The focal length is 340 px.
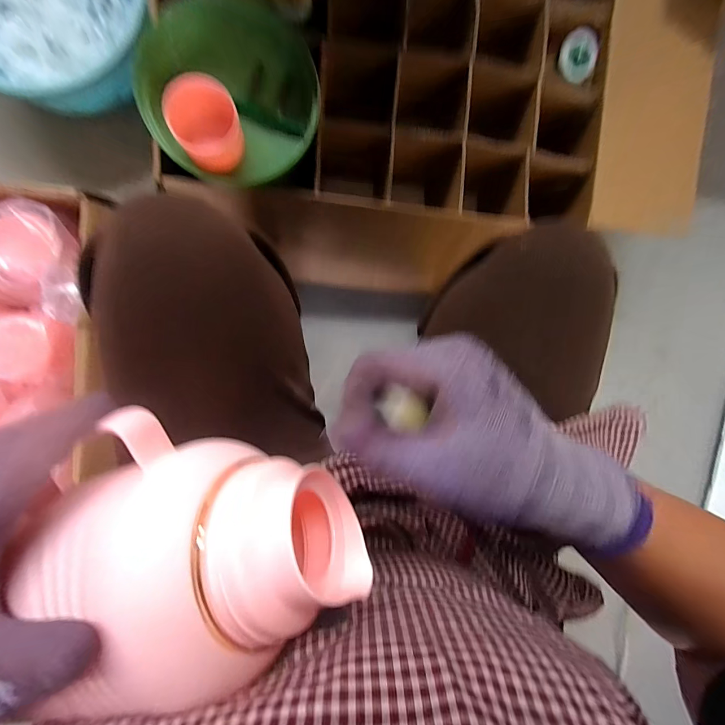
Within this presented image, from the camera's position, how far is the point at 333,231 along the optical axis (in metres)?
0.580

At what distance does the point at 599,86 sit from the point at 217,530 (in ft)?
2.618

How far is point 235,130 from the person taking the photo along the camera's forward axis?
45.0 cm

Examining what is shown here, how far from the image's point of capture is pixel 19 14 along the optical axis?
55.1 centimetres

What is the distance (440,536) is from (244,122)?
570 mm

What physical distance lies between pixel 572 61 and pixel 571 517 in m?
0.701

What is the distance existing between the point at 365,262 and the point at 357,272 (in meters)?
0.024

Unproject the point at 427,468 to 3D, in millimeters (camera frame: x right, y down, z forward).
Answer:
(28, 46, 148)

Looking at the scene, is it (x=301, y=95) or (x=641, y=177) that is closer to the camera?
(x=301, y=95)

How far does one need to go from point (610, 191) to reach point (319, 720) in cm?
97.9

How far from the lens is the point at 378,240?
59.1 centimetres

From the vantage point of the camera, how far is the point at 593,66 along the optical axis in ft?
1.758

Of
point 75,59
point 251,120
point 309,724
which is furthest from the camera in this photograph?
point 75,59

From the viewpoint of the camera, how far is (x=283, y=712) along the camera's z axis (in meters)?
0.146

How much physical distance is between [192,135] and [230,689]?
54.0 centimetres

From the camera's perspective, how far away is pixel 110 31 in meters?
0.598

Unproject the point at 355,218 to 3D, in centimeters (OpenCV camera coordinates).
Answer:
(-1.2, -23.8, 56.4)

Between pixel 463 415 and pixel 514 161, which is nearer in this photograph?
pixel 463 415

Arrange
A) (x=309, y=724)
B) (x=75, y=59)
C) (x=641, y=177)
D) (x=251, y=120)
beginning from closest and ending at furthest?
(x=309, y=724) → (x=251, y=120) → (x=75, y=59) → (x=641, y=177)

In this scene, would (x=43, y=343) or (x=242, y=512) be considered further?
(x=43, y=343)

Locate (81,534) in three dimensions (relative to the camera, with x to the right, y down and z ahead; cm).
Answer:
(-12.9, 7.9, 15.7)

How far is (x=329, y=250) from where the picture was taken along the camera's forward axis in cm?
60.4

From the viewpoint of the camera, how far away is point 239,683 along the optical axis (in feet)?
0.497
